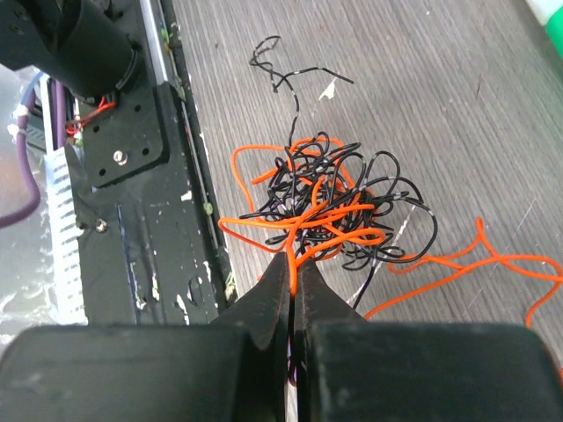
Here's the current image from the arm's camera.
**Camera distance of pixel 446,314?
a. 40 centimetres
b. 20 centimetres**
b

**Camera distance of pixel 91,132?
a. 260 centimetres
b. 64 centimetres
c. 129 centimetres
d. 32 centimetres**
d

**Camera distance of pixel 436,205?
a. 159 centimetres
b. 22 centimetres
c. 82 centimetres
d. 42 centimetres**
b

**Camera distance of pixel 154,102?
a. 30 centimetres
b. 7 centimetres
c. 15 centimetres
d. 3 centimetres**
a

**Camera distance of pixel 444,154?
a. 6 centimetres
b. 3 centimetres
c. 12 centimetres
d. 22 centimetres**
d

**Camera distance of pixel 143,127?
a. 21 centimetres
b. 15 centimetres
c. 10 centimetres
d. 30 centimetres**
d

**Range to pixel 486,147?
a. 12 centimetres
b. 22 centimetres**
b

